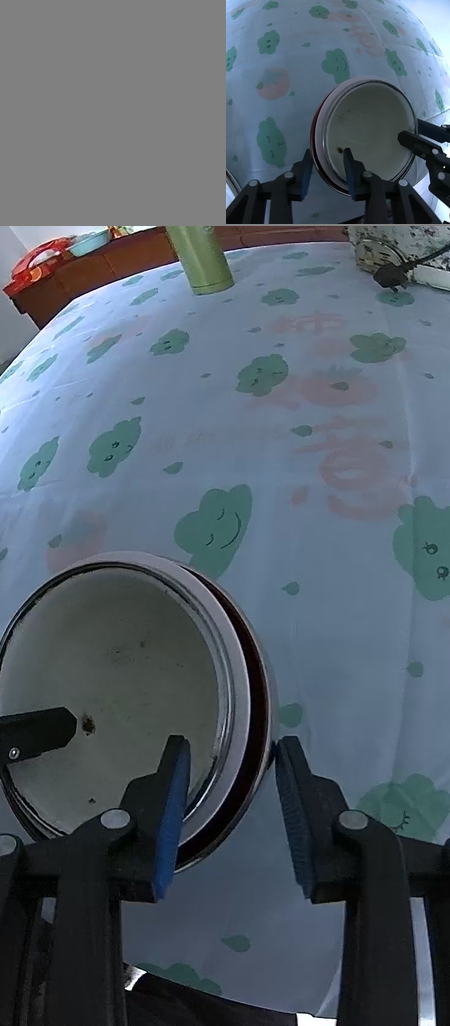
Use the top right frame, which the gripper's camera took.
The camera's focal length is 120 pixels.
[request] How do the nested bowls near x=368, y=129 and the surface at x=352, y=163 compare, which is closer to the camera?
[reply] Looks like the surface at x=352, y=163.
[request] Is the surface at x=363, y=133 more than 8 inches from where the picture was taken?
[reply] No.
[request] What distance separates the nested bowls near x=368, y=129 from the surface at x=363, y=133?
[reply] Estimated: 0.9 centimetres.
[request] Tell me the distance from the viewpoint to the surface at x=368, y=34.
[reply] Maybe 20.9 centimetres.
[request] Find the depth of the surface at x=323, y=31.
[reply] 18.8 centimetres from the camera.
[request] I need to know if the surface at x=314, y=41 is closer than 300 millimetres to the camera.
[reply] Yes.
